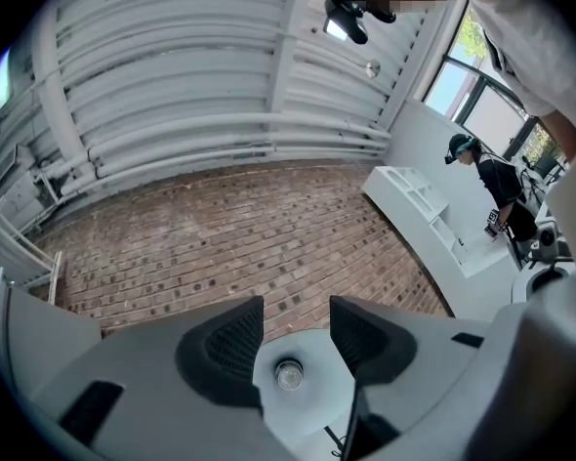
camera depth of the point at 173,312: 563 millimeters.
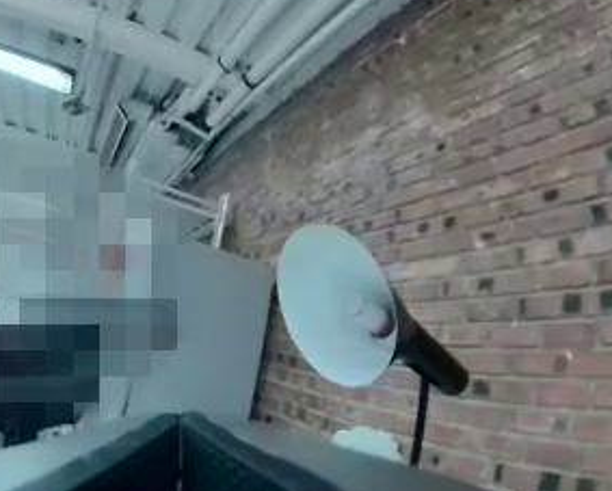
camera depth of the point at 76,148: 2702 millimeters.
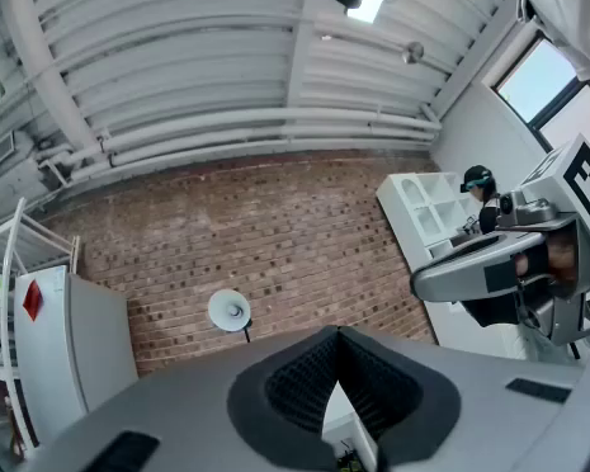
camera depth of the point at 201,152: 1418 millimeters.
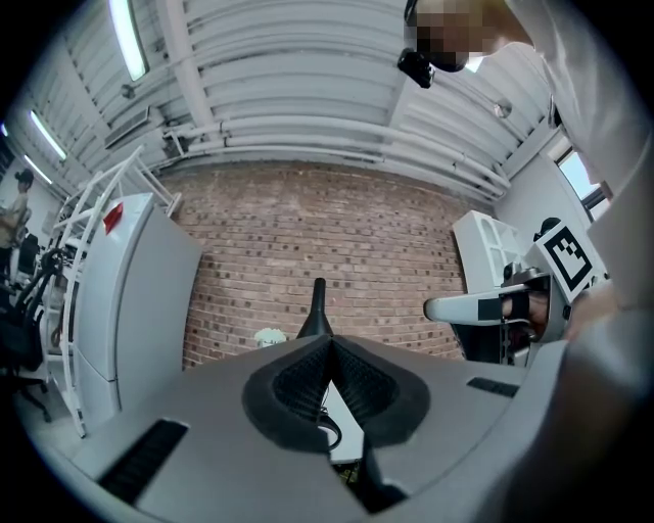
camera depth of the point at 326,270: 1028 millimeters.
